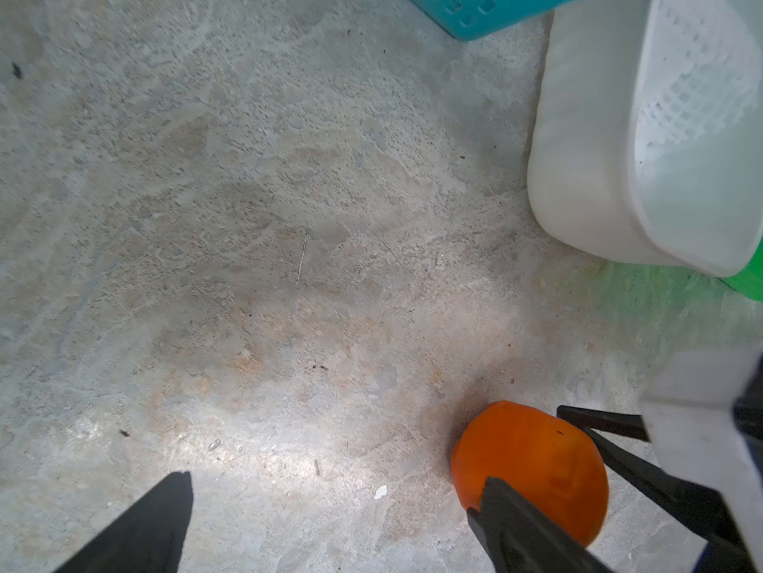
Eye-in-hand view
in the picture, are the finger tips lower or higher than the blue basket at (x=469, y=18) Lower.
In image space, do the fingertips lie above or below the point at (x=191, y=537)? Above.
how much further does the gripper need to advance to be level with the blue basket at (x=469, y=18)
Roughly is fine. 14 cm.
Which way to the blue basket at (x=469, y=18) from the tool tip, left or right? Right.
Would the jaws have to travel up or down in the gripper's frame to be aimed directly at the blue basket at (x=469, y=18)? Up.
